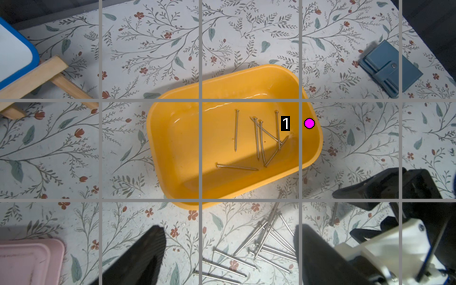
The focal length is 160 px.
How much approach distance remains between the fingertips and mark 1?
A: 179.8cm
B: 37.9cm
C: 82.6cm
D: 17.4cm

D

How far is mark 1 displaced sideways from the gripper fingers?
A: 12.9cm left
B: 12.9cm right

B

